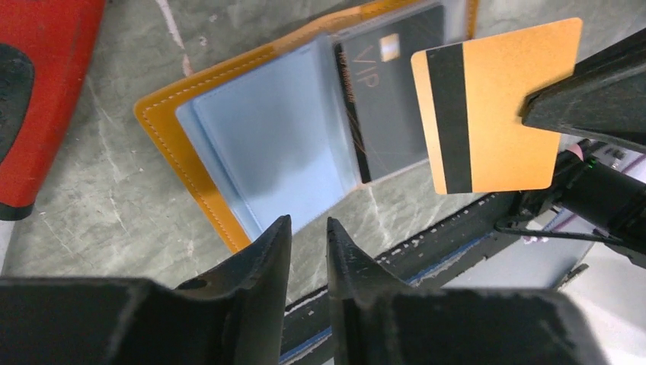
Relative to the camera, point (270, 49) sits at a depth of 0.133 m.
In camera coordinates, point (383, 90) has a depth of 0.158 m.
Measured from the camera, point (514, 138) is 0.137 m away.
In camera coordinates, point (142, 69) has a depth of 0.118 m.
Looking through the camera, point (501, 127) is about 0.134 m away.
